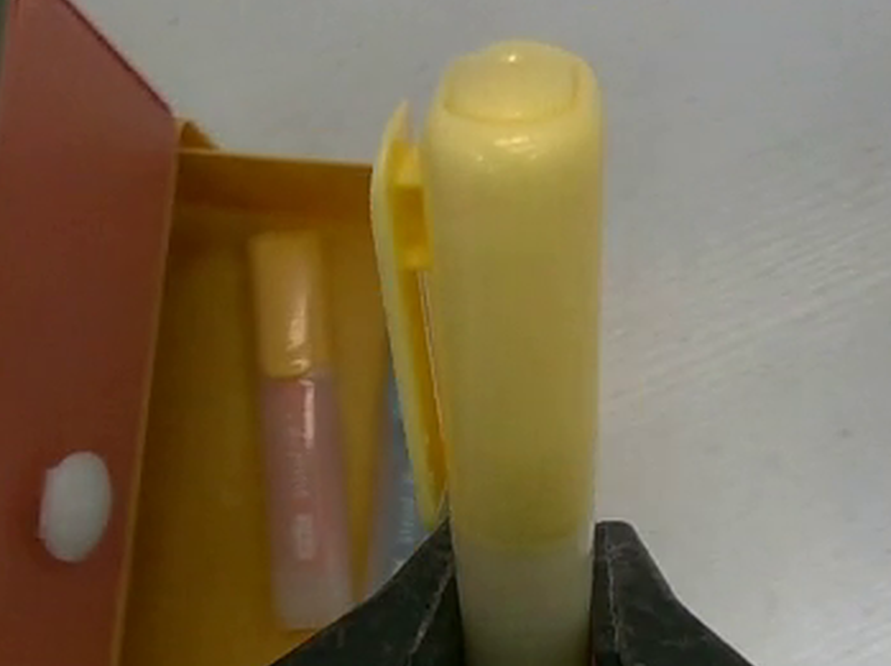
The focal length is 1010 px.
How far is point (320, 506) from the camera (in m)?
0.29
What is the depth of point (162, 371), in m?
0.30
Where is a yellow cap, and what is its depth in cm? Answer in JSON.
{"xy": [287, 271], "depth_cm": 28.7}
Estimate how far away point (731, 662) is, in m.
0.09
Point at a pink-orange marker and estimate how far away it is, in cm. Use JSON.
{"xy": [310, 560], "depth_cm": 28.5}
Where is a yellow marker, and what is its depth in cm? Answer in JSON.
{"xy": [486, 213], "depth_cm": 7.2}
